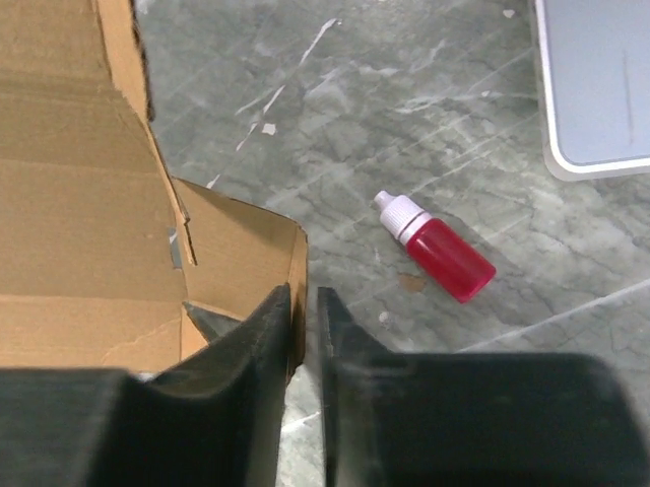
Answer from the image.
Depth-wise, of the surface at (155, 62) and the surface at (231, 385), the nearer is the surface at (231, 385).
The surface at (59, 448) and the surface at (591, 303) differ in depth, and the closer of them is the surface at (59, 448).
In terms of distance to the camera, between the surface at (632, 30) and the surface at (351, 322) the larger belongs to the surface at (632, 30).
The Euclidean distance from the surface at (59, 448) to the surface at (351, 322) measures 84 mm.
